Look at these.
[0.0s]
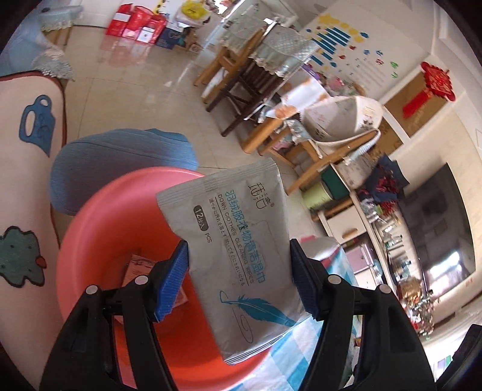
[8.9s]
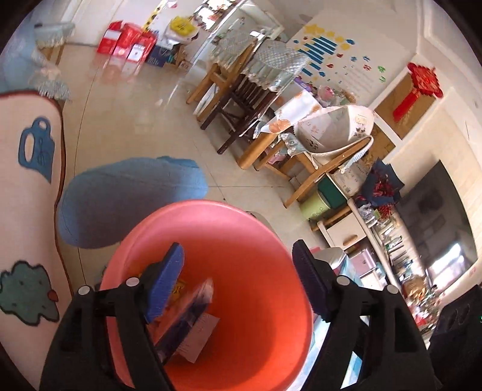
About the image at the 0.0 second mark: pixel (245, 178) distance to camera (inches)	5
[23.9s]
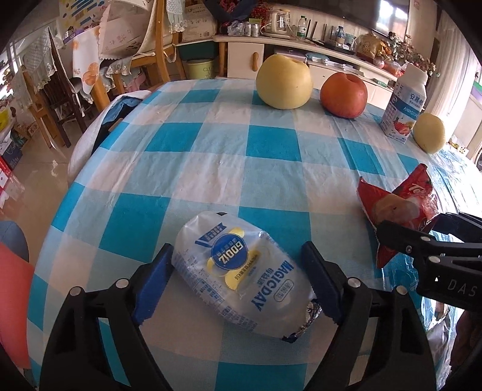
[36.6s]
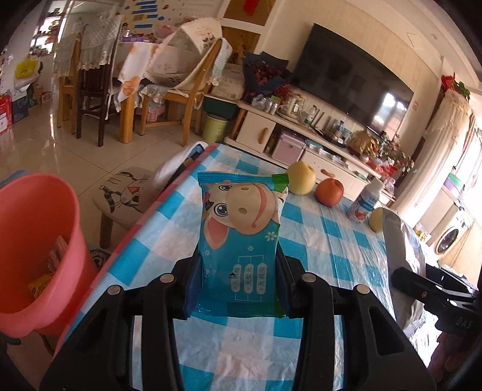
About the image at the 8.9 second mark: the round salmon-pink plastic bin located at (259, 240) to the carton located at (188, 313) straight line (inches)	5
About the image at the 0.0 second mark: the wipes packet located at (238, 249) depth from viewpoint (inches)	4
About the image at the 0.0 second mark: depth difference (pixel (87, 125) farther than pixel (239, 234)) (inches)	21
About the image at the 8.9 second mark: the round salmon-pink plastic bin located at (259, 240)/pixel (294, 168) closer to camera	round salmon-pink plastic bin located at (259, 240)
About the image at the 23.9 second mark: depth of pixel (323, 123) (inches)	9
